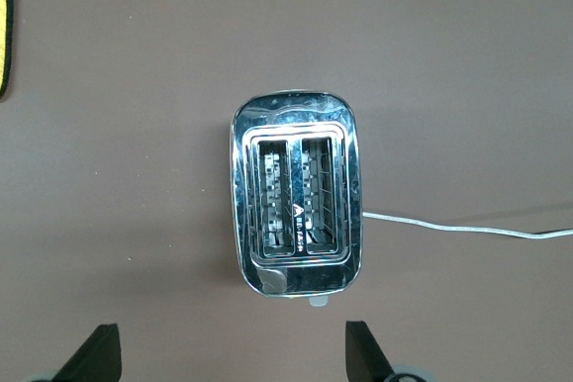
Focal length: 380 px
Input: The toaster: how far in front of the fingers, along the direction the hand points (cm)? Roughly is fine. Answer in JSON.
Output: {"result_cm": 30}
